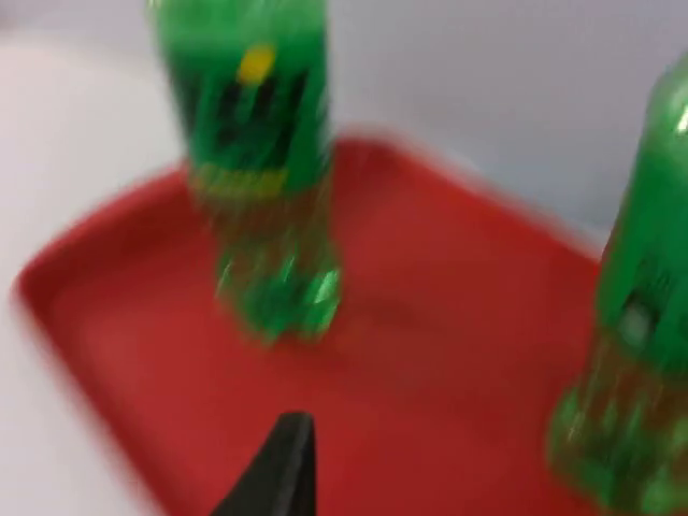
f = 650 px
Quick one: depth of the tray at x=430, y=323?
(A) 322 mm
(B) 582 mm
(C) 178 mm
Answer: A
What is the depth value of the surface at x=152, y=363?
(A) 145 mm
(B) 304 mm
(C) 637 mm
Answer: B
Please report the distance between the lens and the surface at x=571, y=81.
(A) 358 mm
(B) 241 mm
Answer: A
